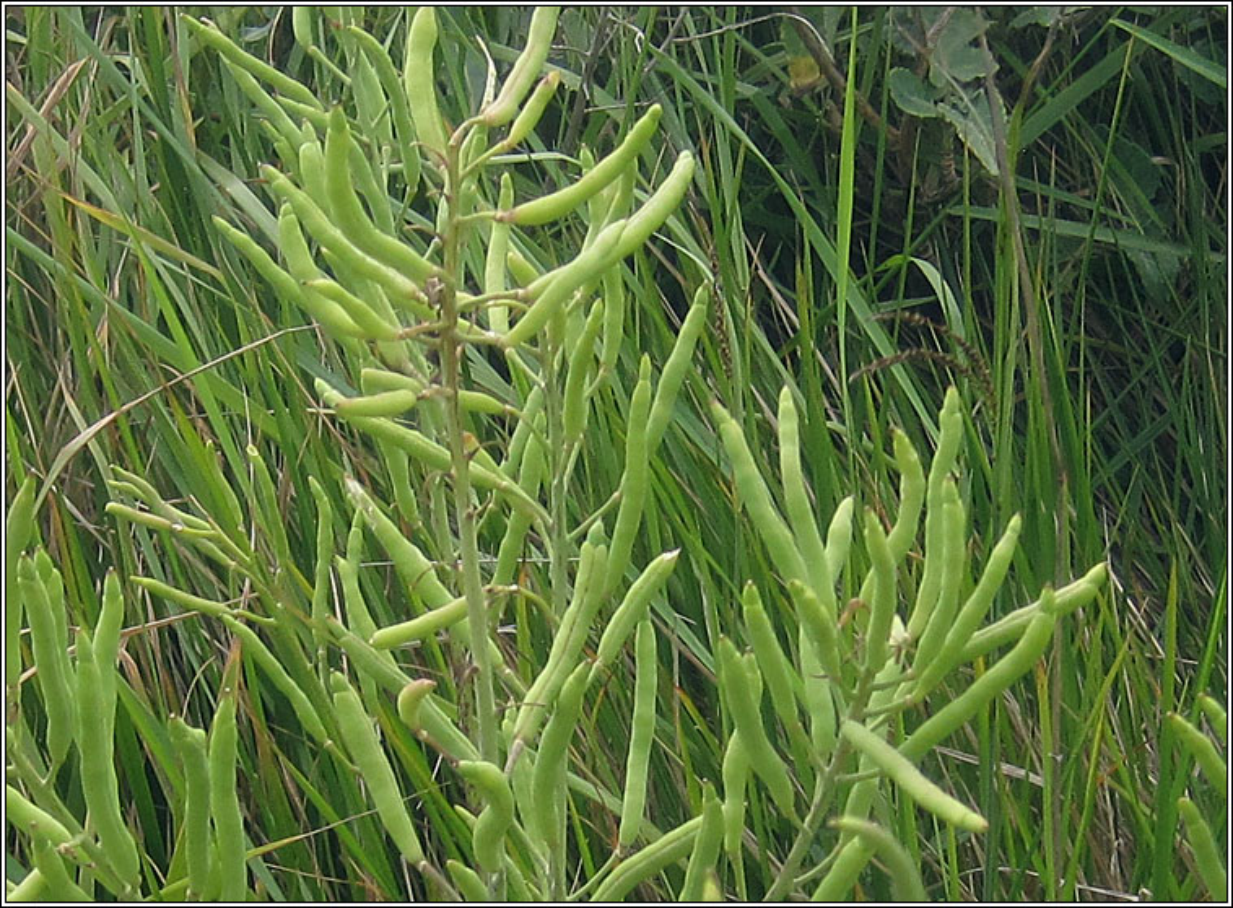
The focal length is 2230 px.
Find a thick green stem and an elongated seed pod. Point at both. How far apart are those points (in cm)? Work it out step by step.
Thick green stem: pixel (461, 459), depth ≈ 57.6 cm
Elongated seed pod: pixel (100, 765), depth ≈ 58.6 cm
Gap across the image ≈ 12.5 cm
Depth gap = 58.6 - 57.6 = 1.0 cm
Distance = √(gap across the image² + depth gap²) = √(12.5² + 1.0²) = 12.5 cm
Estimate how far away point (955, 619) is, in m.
0.56
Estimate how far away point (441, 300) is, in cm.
55.2
